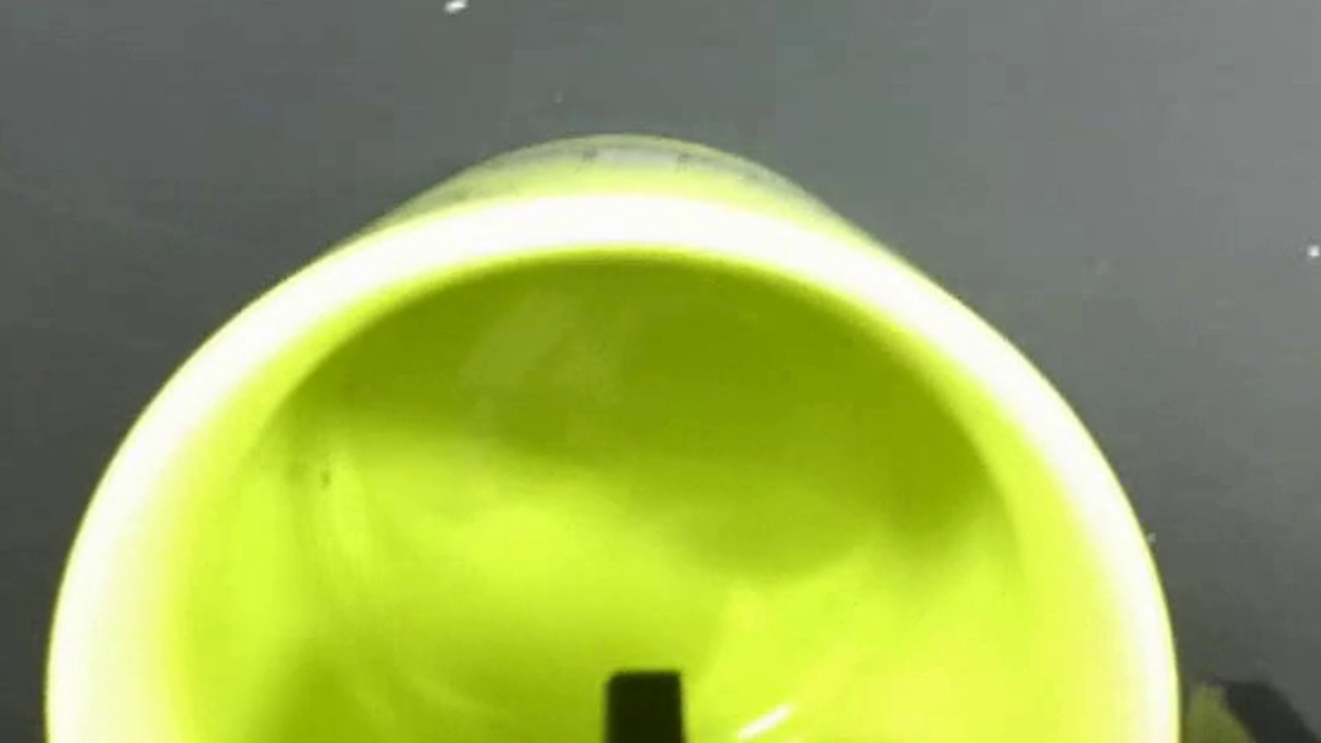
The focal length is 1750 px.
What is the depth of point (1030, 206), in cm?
21.4
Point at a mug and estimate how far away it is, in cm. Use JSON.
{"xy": [627, 440], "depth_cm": 21.7}
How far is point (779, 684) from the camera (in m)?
0.222
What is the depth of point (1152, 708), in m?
0.145
